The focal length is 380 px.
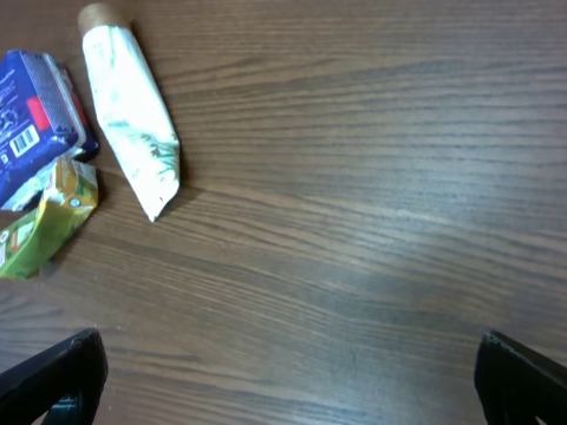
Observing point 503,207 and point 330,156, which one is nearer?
point 503,207

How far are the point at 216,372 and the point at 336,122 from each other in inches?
9.84

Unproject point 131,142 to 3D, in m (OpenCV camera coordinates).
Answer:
(-0.139, -0.065, 0.353)

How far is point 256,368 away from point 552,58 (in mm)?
336

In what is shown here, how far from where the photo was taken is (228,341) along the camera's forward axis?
0.35 metres

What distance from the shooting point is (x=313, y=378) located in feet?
1.05

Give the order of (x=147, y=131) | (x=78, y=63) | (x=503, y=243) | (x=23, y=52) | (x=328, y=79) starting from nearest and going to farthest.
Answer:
(x=503, y=243), (x=328, y=79), (x=147, y=131), (x=23, y=52), (x=78, y=63)

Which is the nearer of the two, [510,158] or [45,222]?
[510,158]

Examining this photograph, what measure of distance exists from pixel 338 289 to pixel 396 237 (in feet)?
0.21

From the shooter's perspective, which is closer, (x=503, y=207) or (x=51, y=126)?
(x=503, y=207)

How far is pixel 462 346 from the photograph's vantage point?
28.1 cm

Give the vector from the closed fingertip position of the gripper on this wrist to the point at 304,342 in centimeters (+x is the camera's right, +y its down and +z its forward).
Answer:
(1.7, 7.6, 23.0)

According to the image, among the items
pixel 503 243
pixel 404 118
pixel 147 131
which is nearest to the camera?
pixel 503 243

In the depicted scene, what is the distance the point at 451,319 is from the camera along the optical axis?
28.4 cm

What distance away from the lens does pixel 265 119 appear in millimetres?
346

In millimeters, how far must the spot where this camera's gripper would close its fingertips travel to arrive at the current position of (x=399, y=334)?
230

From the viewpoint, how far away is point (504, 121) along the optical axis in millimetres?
276

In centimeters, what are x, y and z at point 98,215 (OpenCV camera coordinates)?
(-19.9, 0.3, 41.3)

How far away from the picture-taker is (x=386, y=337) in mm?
301

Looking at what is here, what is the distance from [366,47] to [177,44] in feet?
0.63

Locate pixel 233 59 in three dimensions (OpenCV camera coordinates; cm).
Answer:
(-4.7, -14.4, 36.0)

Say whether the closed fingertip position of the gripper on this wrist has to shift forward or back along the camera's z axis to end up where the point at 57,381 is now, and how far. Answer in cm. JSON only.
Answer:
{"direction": "back", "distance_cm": 1.9}

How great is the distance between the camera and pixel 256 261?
1.128ft

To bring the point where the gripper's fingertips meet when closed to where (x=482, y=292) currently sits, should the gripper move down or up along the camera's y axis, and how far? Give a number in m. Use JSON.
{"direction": "down", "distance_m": 0.024}

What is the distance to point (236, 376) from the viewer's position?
1.137 feet

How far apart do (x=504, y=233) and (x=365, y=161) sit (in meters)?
0.12

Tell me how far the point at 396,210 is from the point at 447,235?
0.04m
